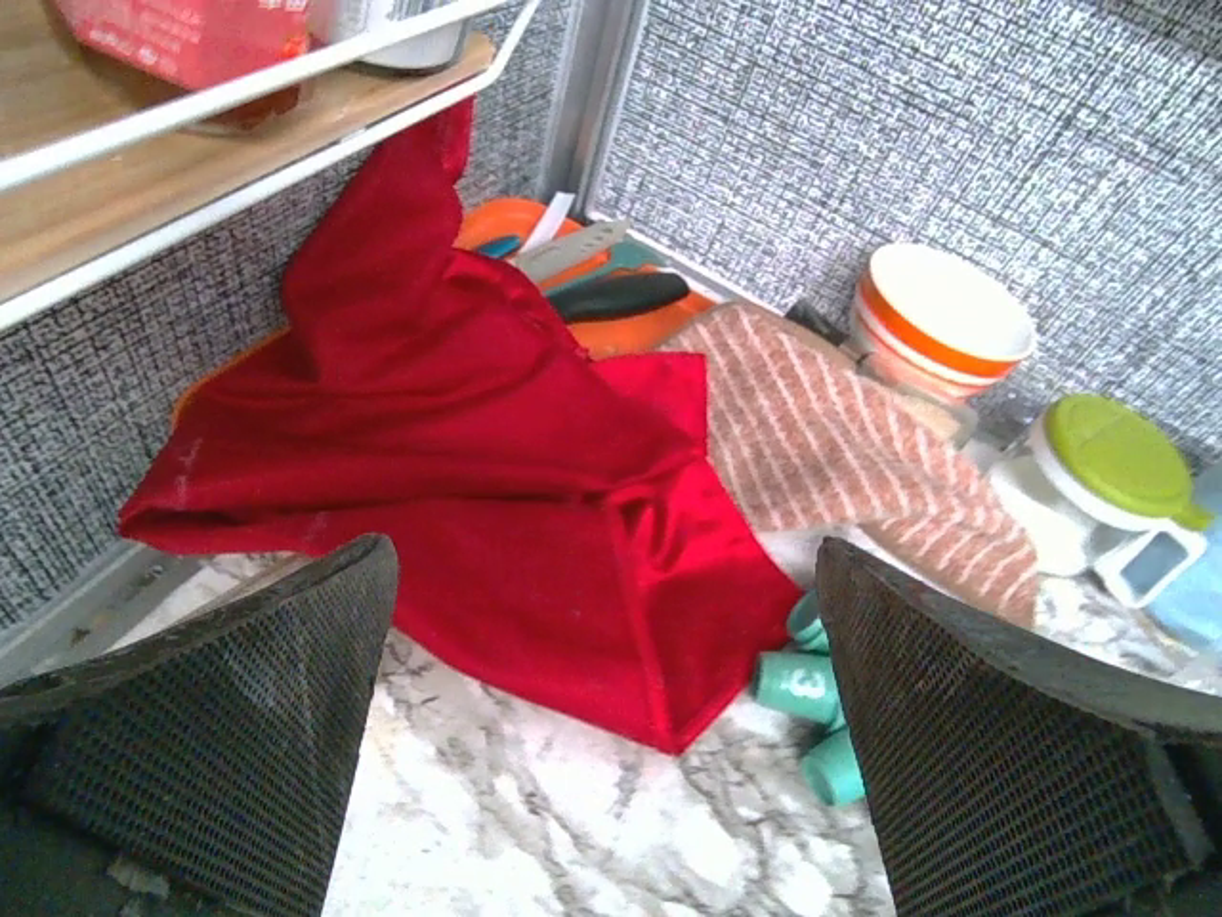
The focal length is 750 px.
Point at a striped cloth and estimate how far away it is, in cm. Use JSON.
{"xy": [812, 444], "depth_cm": 40.9}
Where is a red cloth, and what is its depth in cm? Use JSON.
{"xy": [583, 564], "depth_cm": 31.5}
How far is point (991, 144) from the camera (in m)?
0.470
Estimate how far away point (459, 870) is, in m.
0.280
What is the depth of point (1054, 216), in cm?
47.8
